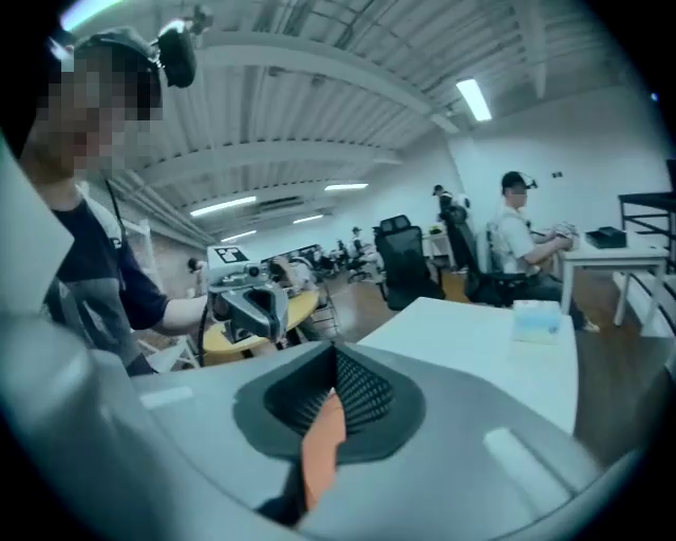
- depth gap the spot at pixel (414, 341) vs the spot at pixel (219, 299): 25.5 cm
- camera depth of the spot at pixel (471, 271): 109.1 cm
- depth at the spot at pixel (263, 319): 15.9 cm
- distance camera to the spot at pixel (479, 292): 103.6 cm
